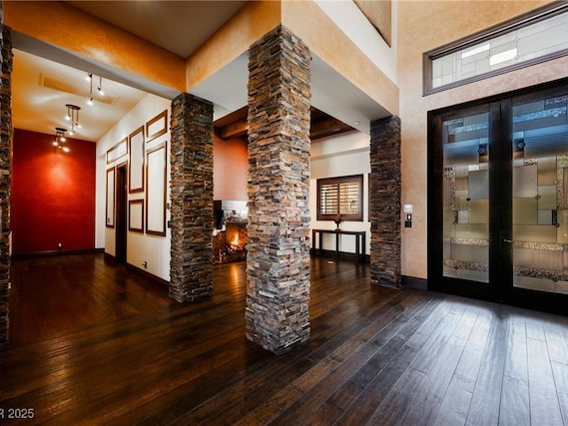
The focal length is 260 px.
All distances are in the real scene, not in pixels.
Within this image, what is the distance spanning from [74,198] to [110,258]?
8.39ft

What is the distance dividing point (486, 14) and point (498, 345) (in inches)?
174

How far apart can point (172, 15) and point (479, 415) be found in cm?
439

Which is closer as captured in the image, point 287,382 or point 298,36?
point 287,382

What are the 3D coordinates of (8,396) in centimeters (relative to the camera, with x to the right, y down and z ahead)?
(-188, 126, 191)

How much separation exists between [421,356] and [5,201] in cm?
416

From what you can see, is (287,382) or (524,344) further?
(524,344)

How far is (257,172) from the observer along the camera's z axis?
2.59 m

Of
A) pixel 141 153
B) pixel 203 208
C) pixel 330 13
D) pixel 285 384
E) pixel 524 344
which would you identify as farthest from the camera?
pixel 141 153

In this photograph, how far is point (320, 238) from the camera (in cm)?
757

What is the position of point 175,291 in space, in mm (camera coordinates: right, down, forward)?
(-1546, 1133, 3866)

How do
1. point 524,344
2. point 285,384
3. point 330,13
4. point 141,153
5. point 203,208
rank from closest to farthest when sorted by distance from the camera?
point 285,384 → point 524,344 → point 330,13 → point 203,208 → point 141,153

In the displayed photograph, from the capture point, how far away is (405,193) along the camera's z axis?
4449 mm

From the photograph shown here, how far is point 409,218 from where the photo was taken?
4.39 metres

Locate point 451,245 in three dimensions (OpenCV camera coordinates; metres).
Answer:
(2.64, 0.52, 3.99)

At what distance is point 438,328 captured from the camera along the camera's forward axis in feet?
9.31

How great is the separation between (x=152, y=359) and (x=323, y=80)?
11.3 feet

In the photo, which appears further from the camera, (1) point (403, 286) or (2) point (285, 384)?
(1) point (403, 286)

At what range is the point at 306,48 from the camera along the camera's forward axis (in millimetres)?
2616

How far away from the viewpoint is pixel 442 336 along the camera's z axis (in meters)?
2.65

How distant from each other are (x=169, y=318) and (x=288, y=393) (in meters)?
1.94

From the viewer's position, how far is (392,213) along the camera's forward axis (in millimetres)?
4354

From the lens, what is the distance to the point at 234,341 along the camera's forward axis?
2.62 m
